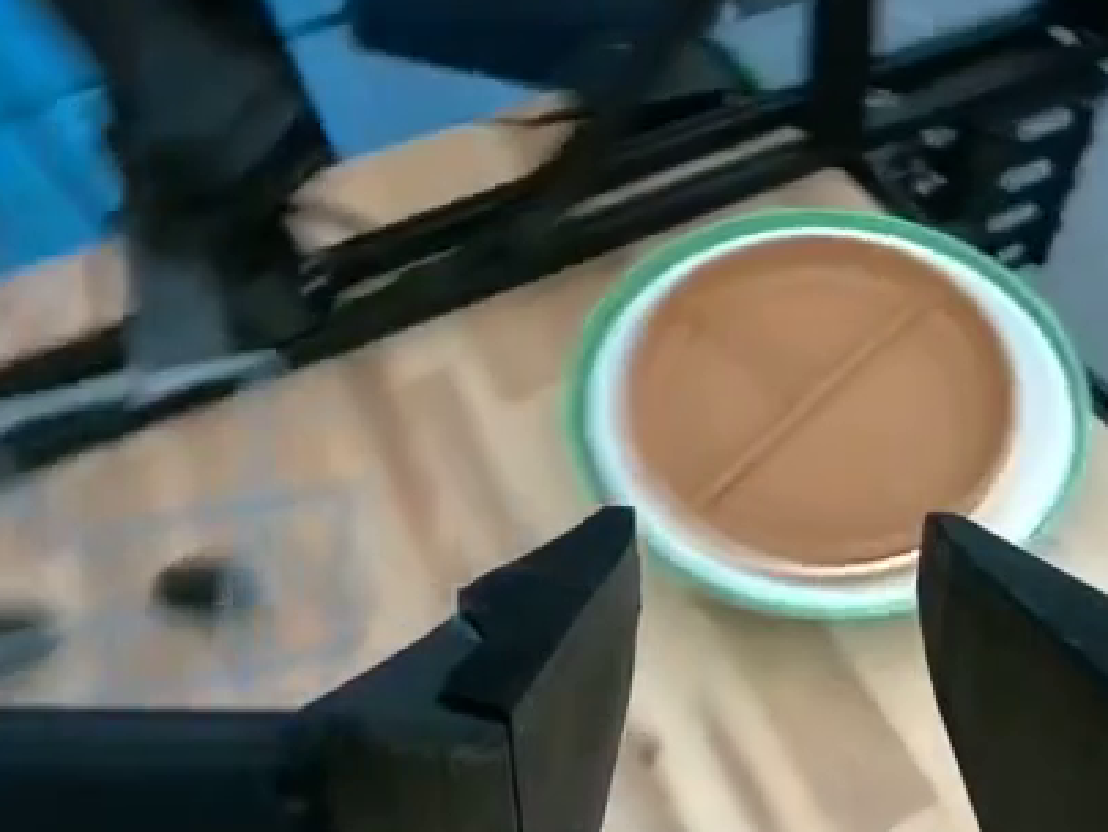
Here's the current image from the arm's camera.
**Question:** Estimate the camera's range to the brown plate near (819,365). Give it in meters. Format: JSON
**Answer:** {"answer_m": 0.447}

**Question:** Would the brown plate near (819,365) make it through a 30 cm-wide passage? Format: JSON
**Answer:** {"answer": true}

